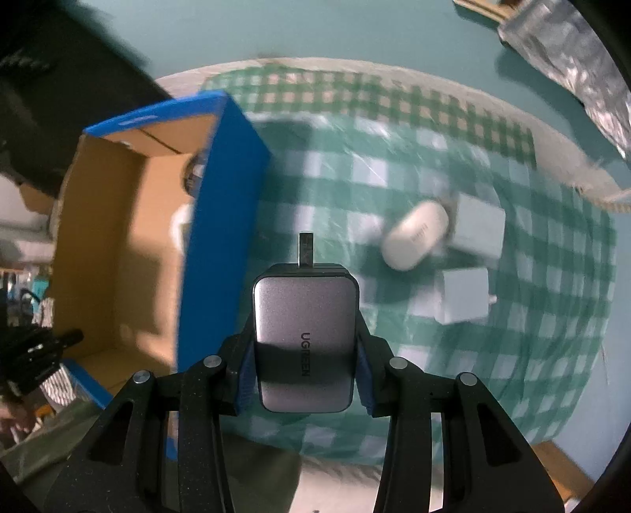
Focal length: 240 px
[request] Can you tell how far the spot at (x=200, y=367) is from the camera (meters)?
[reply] around 0.072 meters
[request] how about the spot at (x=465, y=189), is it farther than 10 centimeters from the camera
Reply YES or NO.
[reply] YES
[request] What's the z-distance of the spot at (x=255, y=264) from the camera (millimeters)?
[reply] around 246 millimeters
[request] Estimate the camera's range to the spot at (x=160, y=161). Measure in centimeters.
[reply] around 27.6 centimeters
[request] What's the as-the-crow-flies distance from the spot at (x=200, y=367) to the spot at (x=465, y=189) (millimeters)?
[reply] around 272 millimeters
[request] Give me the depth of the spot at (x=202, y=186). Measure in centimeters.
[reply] around 14.4 centimeters
